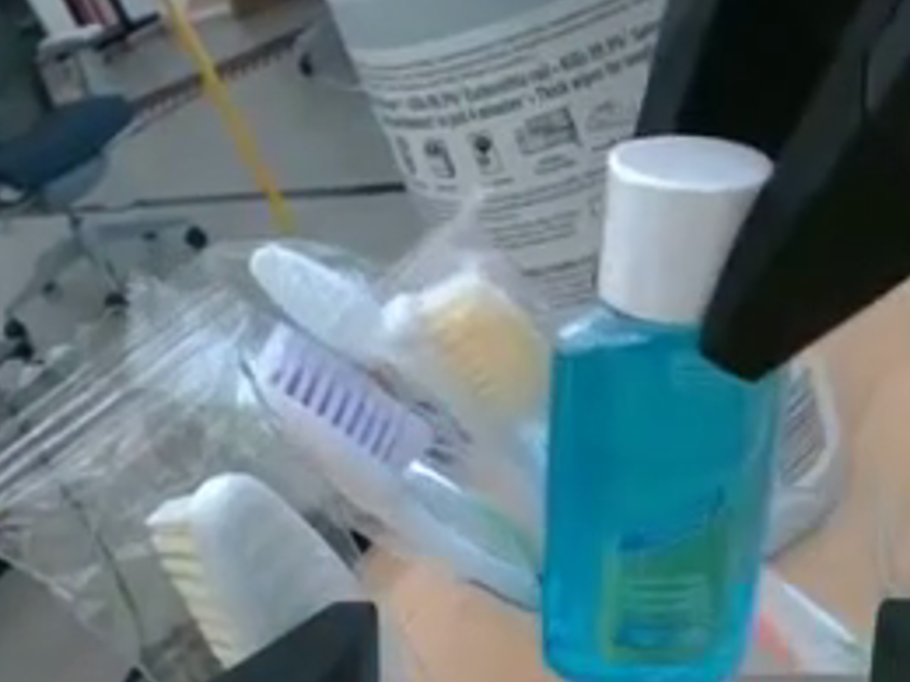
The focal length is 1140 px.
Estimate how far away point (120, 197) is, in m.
4.224
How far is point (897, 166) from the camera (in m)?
0.136
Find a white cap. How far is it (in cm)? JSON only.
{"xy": [684, 180], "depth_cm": 14.4}
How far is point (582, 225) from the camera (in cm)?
28.4
